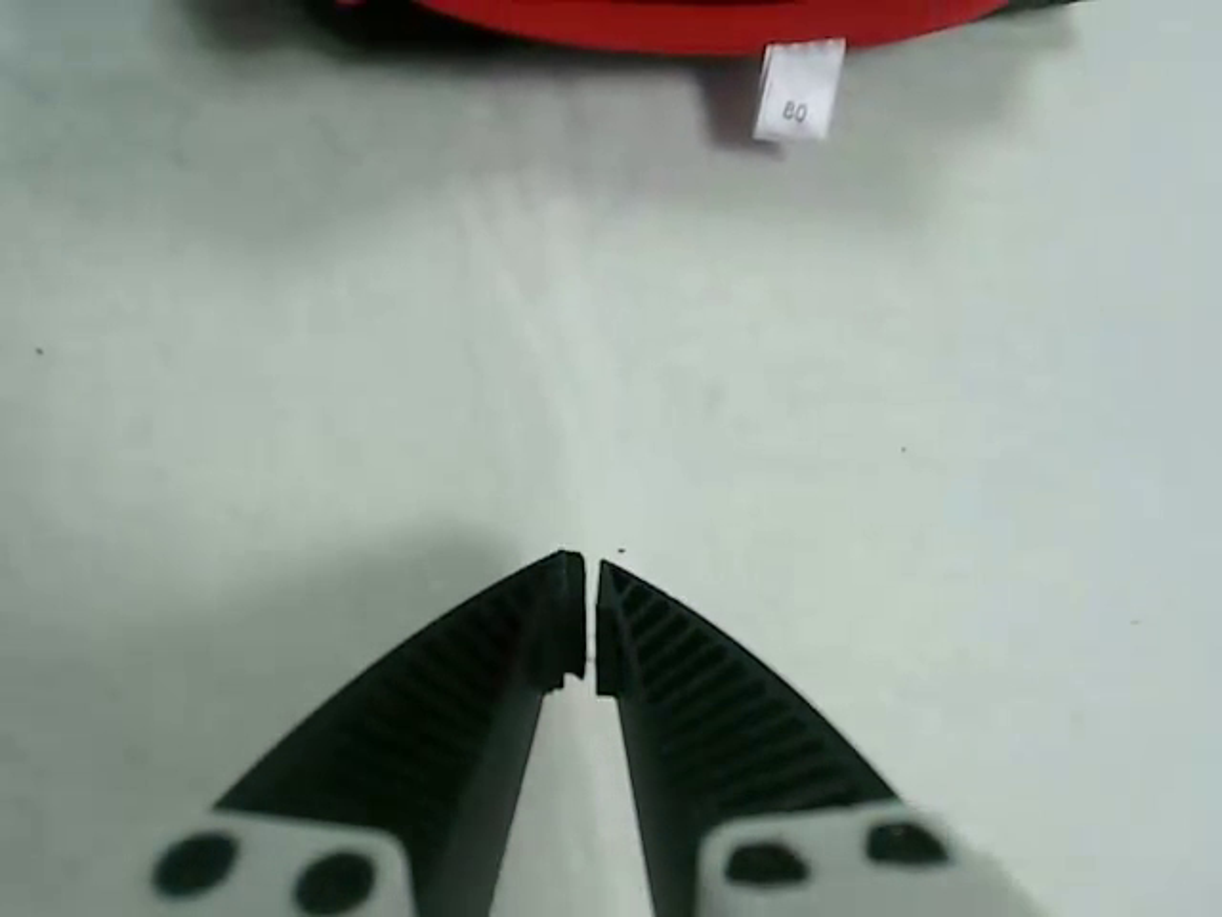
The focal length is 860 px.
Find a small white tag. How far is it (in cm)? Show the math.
Location: (795, 92)
Edges: (758, 84), (836, 94)
Span in the image = √((836 - 758)² + (94 - 84)²) = 79 px
True span ≈ 1.5 cm
Depth = focal length · true span / span in the image = 860 · 1.5 / 79 = 16.3 cm
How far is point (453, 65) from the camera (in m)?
0.153
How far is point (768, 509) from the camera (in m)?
0.152
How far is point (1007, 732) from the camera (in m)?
0.154
